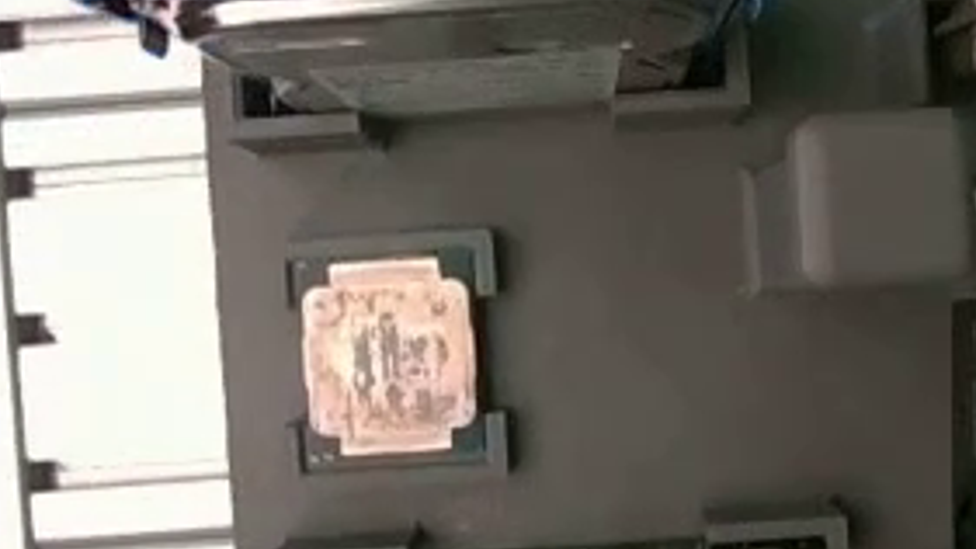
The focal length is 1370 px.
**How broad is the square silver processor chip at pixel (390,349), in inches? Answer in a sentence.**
It's about 1.7 inches across.

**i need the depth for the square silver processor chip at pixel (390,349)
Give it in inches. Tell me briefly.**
Looks like 13.7 inches.

